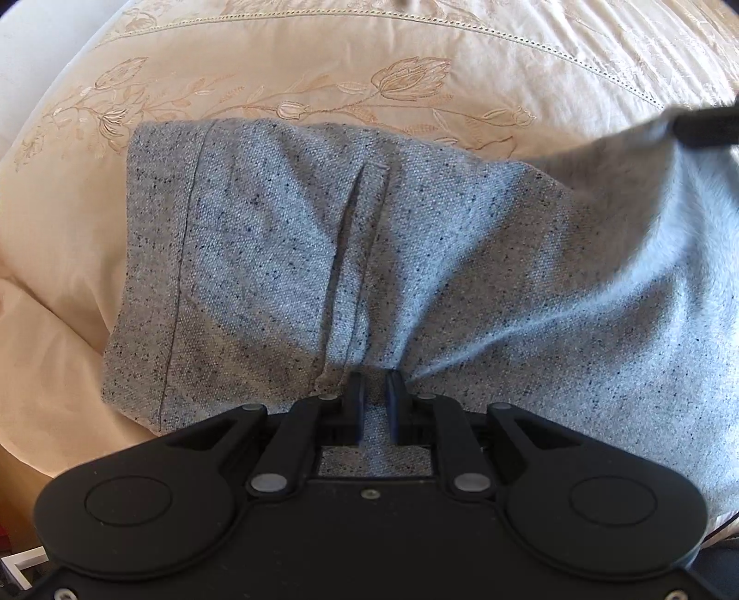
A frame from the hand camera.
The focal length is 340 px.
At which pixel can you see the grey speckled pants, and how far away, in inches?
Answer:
(287, 259), 5.7 inches
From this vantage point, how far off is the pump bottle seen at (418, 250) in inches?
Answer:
Not in view
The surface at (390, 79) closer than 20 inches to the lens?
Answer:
Yes
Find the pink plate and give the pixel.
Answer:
Not in this picture
